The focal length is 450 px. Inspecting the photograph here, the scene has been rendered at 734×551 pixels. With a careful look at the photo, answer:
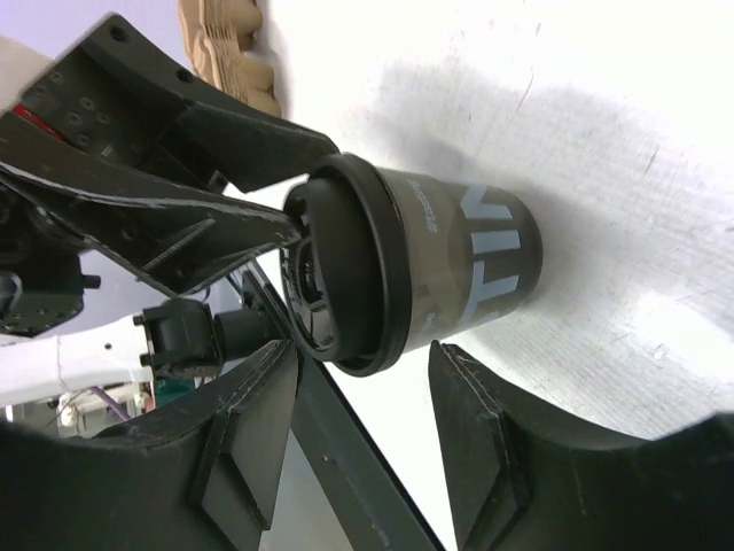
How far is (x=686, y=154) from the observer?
0.508 ft

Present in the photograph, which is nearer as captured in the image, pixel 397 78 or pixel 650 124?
pixel 650 124

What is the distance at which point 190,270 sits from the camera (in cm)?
21.6

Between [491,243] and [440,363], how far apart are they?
0.08 m

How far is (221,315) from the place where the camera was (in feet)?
1.80

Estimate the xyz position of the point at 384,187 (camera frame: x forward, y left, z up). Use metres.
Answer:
(0.159, -0.007, 0.030)

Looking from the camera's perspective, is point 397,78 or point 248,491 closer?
point 248,491

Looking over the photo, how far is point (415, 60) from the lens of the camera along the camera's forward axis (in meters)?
0.27

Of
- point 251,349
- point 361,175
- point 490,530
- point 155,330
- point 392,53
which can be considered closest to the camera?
point 490,530

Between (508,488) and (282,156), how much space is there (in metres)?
0.18

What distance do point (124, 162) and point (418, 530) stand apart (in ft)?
1.05

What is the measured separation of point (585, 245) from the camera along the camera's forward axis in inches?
7.58

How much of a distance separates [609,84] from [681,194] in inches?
2.03

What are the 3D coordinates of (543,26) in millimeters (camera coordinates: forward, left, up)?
(196, -78, 108)

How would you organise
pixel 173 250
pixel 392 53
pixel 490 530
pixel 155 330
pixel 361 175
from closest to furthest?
pixel 490 530
pixel 361 175
pixel 173 250
pixel 392 53
pixel 155 330

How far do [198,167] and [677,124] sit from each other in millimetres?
216

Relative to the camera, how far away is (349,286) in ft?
0.50

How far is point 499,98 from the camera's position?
22.2cm

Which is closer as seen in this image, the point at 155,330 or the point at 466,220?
the point at 466,220

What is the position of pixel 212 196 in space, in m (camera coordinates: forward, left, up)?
(0.179, 0.060, 0.031)

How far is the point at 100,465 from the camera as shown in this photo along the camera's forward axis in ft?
0.15

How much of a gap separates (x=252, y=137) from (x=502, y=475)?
18.4 cm

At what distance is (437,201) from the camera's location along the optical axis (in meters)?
0.17
